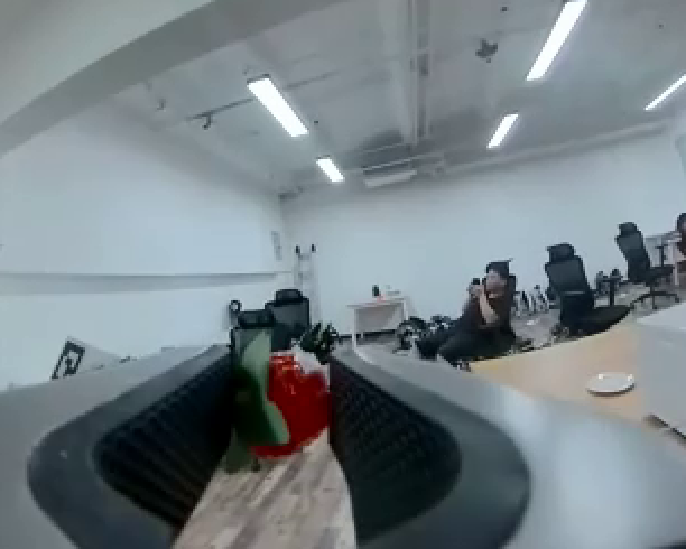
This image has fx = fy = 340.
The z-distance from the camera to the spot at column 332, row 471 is 2.22 m.
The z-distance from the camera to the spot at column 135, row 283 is 2.85 m.
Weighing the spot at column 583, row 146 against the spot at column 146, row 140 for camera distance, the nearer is the spot at column 146, row 140.
